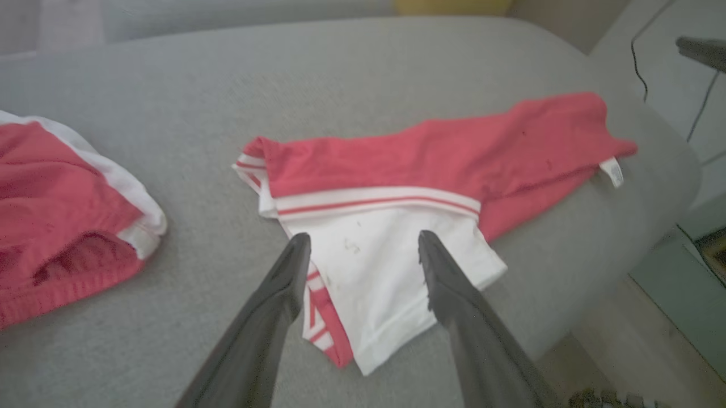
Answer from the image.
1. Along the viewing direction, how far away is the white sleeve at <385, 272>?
Maybe 0.20 m.
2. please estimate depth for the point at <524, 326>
Approximately 0.23 m.
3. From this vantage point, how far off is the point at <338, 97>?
Estimated at 0.29 m.
